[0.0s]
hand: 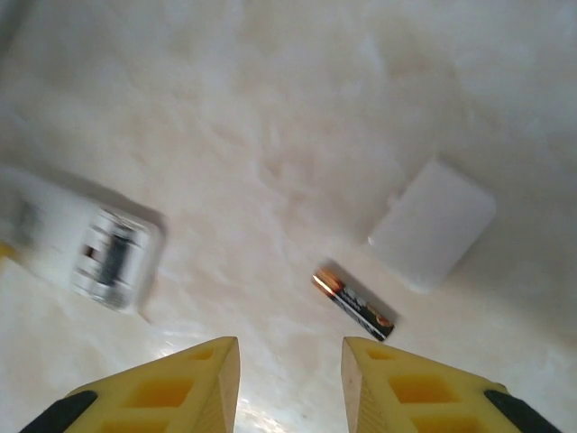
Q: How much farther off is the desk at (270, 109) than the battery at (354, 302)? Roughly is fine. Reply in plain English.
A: That's about 3 centimeters.
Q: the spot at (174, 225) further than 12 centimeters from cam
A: yes
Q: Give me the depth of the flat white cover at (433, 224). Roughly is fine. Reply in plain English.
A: That's 16 centimeters.
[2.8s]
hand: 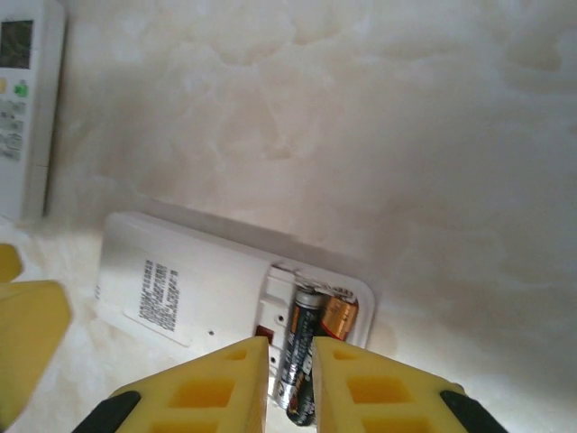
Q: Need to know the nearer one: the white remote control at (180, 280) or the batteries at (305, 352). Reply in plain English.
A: The batteries are closer.
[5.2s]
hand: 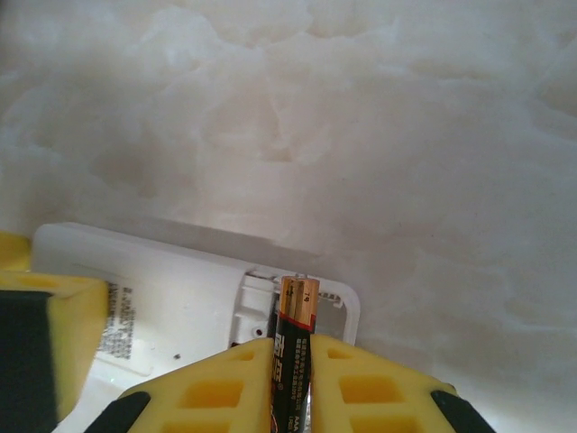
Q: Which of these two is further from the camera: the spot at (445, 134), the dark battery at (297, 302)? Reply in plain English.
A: The spot at (445, 134), by depth.
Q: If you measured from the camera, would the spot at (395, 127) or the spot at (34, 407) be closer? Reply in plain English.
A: I'd say the spot at (34, 407).
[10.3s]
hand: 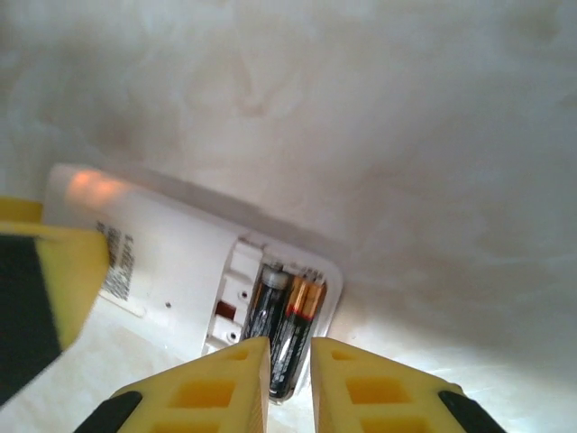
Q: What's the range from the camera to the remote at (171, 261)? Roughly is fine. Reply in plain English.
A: Around 12 centimeters.
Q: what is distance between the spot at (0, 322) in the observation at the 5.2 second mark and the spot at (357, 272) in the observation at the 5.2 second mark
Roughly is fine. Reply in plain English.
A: roughly 9 centimeters
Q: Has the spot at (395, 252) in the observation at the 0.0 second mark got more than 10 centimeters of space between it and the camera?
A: yes
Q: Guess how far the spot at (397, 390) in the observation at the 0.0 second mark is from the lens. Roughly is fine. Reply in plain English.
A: Around 7 centimeters.
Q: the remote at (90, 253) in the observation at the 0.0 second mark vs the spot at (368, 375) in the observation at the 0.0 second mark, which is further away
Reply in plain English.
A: It would be the remote at (90, 253) in the observation at the 0.0 second mark.
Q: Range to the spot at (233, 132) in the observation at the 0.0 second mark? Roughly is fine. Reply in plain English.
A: Estimated at 20 centimeters.
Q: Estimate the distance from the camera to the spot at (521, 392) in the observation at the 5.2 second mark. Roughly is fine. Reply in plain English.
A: Close to 10 centimeters.
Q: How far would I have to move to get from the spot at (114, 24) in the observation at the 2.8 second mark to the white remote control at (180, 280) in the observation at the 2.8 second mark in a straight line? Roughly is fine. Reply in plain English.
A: I'd say 15 centimeters.
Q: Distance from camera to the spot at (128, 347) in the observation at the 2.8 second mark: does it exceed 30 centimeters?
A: no
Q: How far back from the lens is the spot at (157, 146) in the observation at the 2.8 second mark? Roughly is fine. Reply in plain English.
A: 17 centimeters or so.
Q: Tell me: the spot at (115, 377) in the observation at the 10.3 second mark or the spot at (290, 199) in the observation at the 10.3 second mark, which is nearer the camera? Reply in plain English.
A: the spot at (290, 199) in the observation at the 10.3 second mark
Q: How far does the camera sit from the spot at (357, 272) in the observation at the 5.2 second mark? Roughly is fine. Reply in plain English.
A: 12 centimeters or so.
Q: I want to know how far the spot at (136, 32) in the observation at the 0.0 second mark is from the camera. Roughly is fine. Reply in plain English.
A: About 22 centimeters from the camera.
